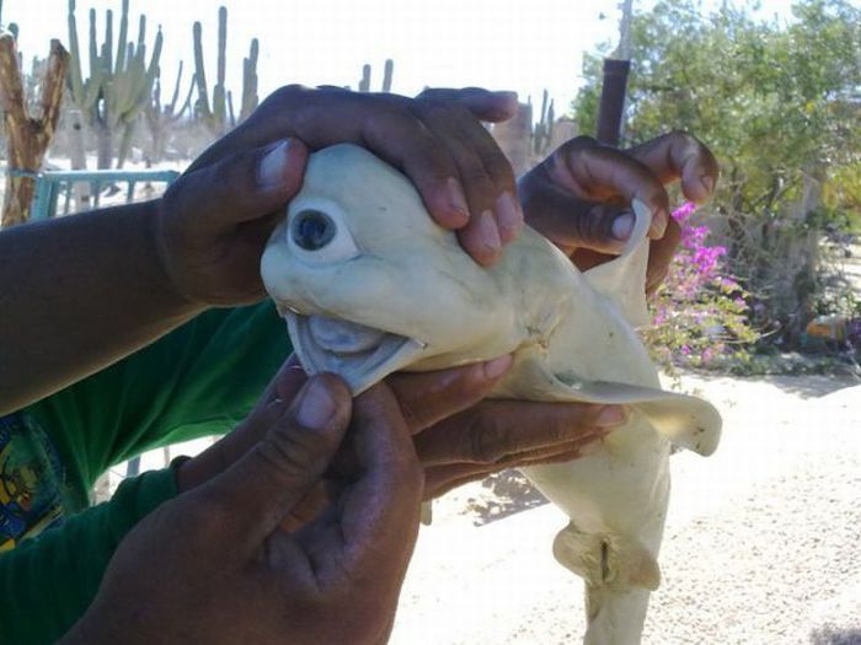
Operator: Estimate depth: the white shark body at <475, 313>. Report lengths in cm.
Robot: 62.7 cm
